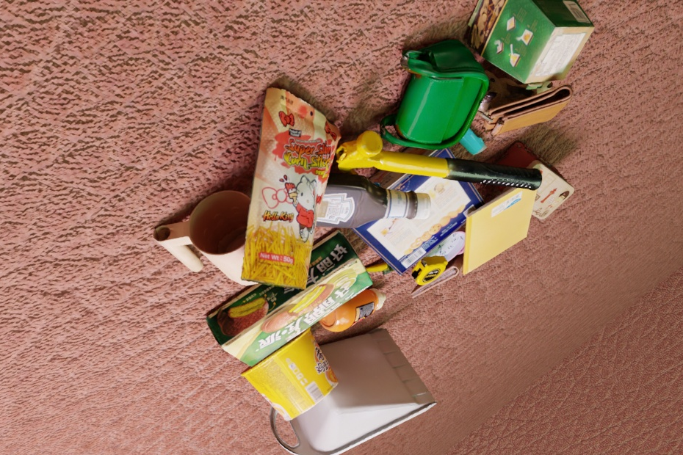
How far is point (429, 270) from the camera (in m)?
1.113
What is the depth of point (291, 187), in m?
0.721
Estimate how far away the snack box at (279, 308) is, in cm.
102.9
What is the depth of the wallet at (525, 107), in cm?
88.4
